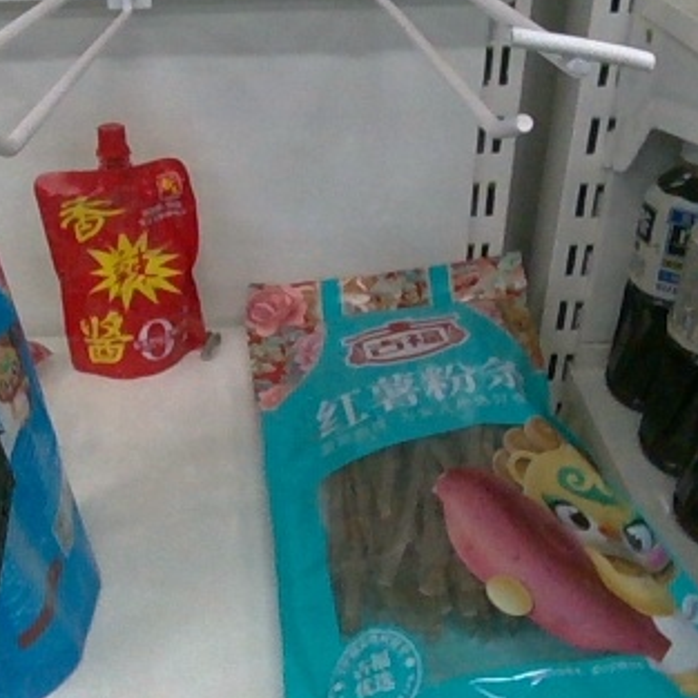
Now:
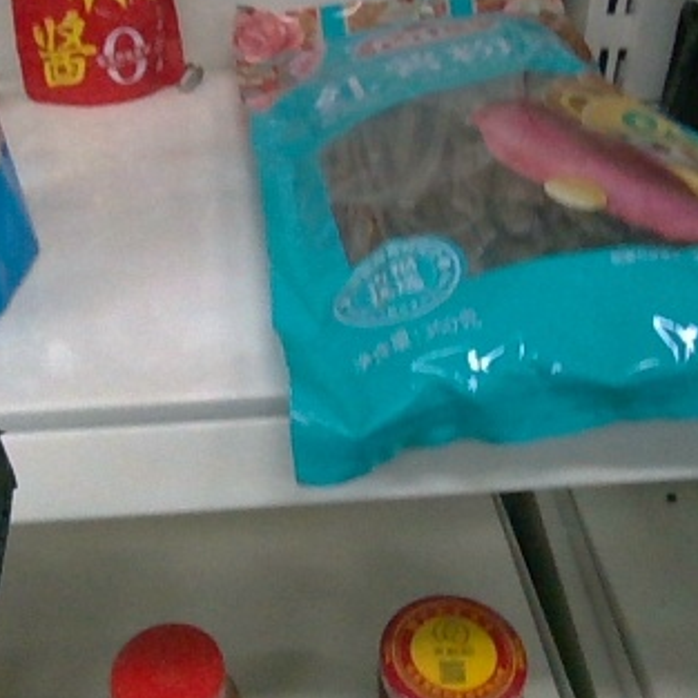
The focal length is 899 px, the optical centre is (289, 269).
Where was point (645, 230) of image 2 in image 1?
[558, 637]
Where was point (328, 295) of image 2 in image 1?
[325, 670]
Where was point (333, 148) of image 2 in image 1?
[330, 483]
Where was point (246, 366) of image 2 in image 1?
out of view
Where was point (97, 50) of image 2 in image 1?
[133, 337]
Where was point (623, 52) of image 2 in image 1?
[579, 304]
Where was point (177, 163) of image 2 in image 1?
[203, 464]
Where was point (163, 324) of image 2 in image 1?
[202, 676]
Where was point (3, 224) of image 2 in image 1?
[77, 587]
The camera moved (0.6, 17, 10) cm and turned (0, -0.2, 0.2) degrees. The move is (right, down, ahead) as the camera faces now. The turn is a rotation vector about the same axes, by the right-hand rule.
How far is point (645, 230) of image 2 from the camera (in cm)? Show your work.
Match in image 1: (558, 637)
Lens distortion: small
Without the rotation = (558, 637) rotated by (0, 0.2, -0.2) degrees = (563, 636)
Shift in y = 636 - 230 = 406 px
Pixels from centre = 636 - 269 = 367 px
Depth = (focal length · move down - pixels from centre · move ahead) / shift = (899 · 17 - 367 · 10) / 406 = (15283 - 3670) / 406 = 11613 / 406 = 28.6 cm
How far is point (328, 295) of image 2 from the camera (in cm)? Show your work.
Match in image 1: (325, 670)
Lens distortion: small
Without the rotation = (325, 670) rotated by (0, 0.2, -0.2) degrees = (330, 670)
Shift in y = 670 - 295 = 375 px
Pixels from centre = 670 - 269 = 401 px
Depth = (focal length · move down - pixels from centre · move ahead) / shift = (899 · 17 - 401 · 10) / 375 = (15283 - 4010) / 375 = 11273 / 375 = 30.1 cm
